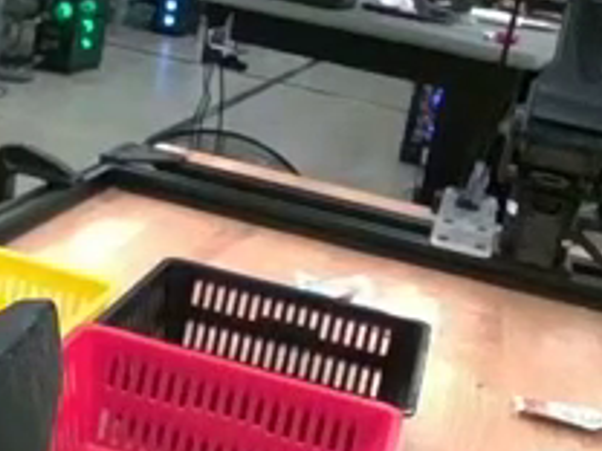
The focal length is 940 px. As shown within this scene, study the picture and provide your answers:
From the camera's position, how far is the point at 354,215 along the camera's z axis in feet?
2.711

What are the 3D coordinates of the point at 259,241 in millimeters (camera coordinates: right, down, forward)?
(-34, 12, 753)

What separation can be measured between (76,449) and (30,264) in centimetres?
11.1

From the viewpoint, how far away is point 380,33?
1.157m

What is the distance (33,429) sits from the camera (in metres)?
0.099

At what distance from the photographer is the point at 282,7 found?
1.197m

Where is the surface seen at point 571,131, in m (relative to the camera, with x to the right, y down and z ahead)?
(0.208, -0.073, 0.722)

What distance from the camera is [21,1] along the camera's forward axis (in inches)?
164.92

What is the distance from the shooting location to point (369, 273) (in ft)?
2.408

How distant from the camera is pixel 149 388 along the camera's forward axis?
1.405 ft

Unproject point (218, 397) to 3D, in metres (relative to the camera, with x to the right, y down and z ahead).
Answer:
(-0.037, 0.076, 0.423)

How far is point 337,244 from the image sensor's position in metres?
0.779

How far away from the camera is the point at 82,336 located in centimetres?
42.2
